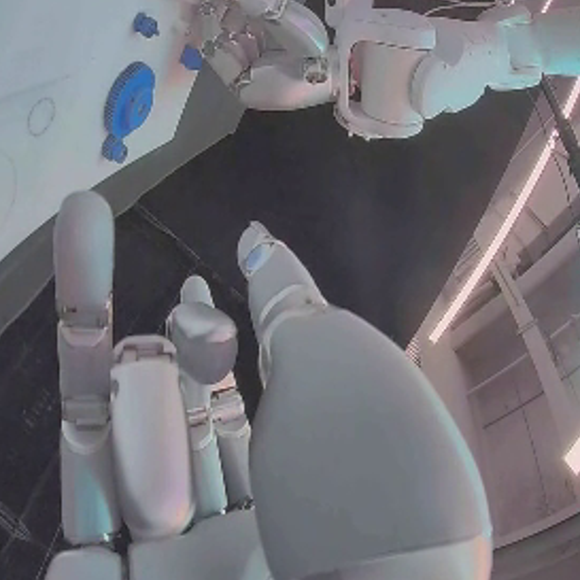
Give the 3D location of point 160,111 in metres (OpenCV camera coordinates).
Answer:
(-0.155, -0.180, 0.310)

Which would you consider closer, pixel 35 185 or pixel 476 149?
pixel 35 185

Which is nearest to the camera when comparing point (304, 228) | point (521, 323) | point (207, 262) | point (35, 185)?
point (35, 185)

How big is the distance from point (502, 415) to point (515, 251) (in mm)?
1610

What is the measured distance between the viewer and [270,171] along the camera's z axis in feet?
3.322

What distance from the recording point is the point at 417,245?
1209mm

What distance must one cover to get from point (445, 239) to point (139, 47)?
1.327 m

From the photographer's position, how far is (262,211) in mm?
1042

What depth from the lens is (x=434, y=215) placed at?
118.5 cm

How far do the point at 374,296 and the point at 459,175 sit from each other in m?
0.604

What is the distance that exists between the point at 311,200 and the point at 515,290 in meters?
2.215

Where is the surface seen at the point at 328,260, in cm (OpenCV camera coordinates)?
(15.4, -9.7, 115.4)

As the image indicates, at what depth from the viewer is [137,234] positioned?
29.67 inches

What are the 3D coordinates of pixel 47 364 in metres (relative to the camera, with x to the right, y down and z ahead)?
(-0.603, 0.130, 0.546)

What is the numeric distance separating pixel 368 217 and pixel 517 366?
2.231 metres

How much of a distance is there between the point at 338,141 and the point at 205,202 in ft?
1.711

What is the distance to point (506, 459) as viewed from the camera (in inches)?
75.25

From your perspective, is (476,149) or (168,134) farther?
(476,149)

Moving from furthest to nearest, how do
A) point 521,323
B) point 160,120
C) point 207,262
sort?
point 521,323 → point 207,262 → point 160,120

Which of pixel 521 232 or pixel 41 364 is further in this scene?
pixel 521 232

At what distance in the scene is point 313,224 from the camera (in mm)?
1102

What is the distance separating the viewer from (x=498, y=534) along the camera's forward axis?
160.6 cm

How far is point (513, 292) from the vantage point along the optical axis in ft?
7.001
